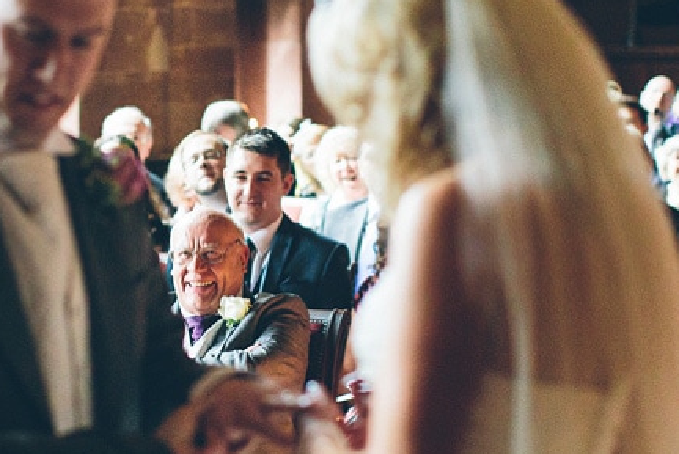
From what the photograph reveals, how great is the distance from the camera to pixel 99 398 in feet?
6.52

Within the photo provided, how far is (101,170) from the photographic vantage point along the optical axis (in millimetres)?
2002

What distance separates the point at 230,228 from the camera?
4.62 metres

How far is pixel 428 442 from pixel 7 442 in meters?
0.48

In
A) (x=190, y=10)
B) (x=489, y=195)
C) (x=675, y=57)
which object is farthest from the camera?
(x=675, y=57)

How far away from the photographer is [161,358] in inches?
83.8

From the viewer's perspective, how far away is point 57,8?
5.95 feet

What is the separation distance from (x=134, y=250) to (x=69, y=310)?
142 millimetres

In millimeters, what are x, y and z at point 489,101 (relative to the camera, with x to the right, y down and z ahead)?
(169, -142, 1857)

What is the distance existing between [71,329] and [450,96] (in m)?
0.53

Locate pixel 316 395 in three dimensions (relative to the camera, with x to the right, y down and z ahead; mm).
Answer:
(-31, 227, 2193)

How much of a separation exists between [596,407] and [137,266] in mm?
596

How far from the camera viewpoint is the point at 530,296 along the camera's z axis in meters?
1.82

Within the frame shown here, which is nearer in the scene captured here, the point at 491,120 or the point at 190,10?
the point at 491,120

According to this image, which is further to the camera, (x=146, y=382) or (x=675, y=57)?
(x=675, y=57)

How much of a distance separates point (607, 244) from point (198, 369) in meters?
0.58

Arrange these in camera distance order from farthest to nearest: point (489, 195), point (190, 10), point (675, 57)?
point (675, 57) → point (190, 10) → point (489, 195)

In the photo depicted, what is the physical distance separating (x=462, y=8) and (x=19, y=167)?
1.83 ft

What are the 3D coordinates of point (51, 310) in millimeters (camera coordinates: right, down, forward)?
(-342, 99, 1907)

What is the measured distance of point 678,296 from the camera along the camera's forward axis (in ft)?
6.54

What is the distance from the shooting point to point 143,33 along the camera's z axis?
11.0 m

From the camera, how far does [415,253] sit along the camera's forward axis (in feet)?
5.97
